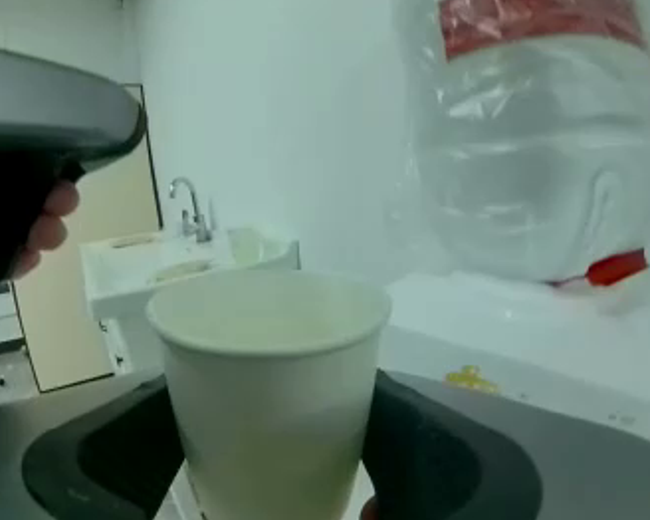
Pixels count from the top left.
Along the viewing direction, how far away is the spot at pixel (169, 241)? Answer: It's roughly 1.210 m from the lens.
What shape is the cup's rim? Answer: Round, seen as an oval
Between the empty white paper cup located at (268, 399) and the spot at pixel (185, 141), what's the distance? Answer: About 1.337 m, straight-line.
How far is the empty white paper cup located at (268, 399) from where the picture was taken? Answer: Somewhere near 0.070 m.
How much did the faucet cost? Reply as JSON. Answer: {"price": null, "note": "can't tell from the photo"}
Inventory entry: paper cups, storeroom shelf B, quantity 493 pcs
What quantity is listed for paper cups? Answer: 493 pcs
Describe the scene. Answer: A gripper with dark pads holds a pale paper cup in the foreground. A large clear plastic container with red details is at the upper right, and a hand holds a grey and black object at the left. Behind them are a sink with a curved metal faucet and a pale wall.
